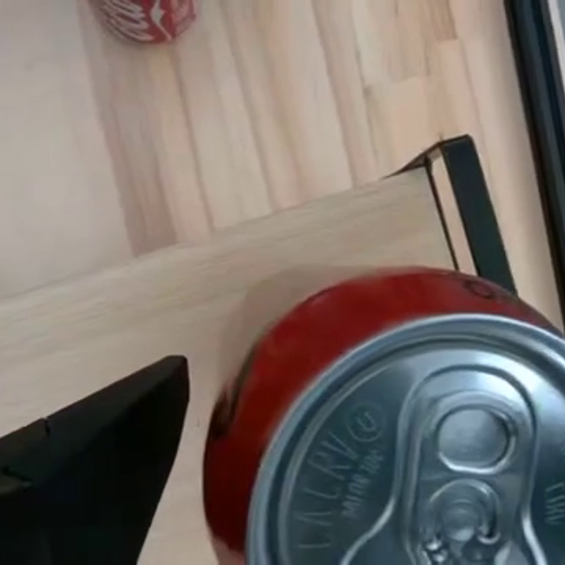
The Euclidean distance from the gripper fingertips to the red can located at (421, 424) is 3.8 centimeters.
